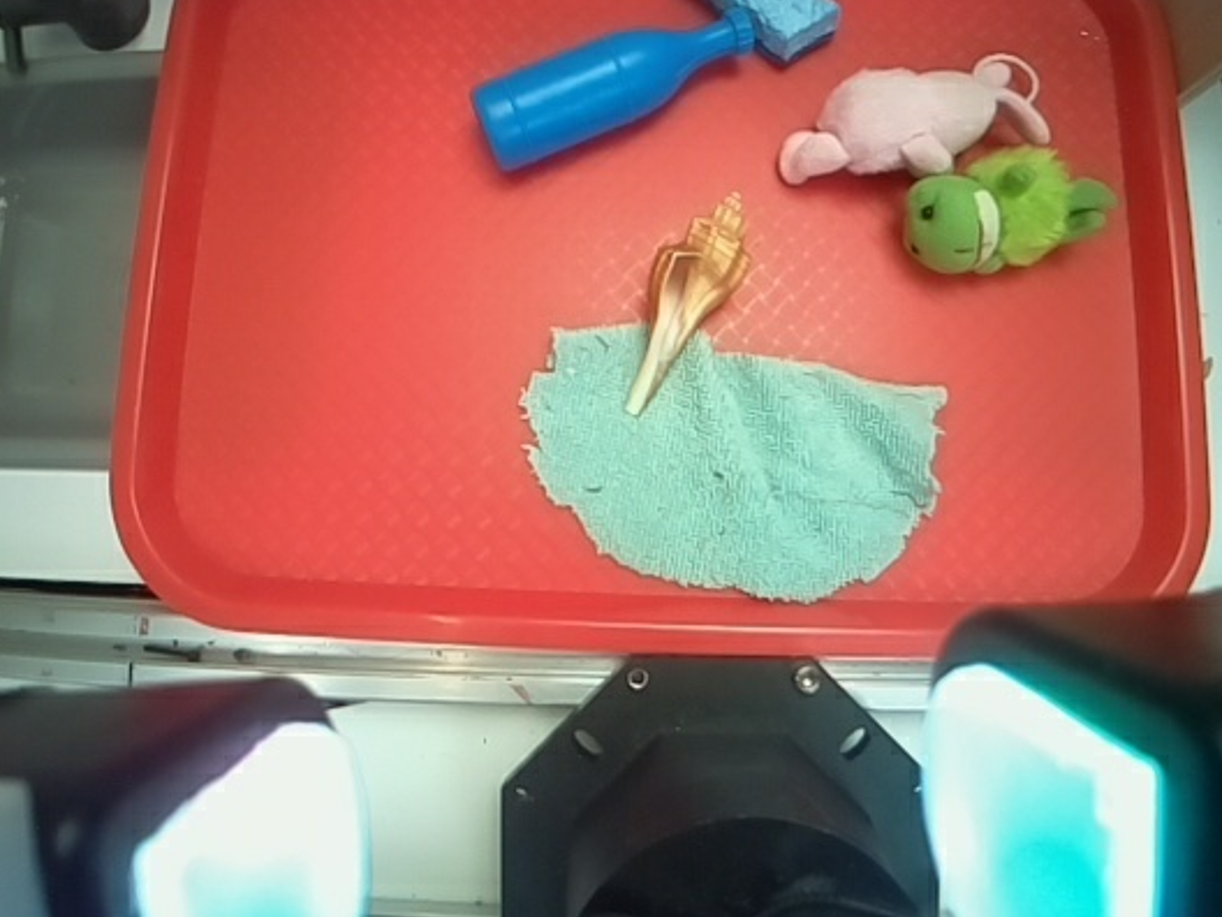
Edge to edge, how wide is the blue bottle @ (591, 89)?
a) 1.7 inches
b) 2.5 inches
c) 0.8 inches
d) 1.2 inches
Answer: d
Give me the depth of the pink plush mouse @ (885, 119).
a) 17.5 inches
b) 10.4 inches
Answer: b
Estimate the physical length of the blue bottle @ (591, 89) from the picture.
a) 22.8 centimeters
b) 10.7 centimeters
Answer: b
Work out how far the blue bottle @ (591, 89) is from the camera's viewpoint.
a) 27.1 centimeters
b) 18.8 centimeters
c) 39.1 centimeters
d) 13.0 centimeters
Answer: a
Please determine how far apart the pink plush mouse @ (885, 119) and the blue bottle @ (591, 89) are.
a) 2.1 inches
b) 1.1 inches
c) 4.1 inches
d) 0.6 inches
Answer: c
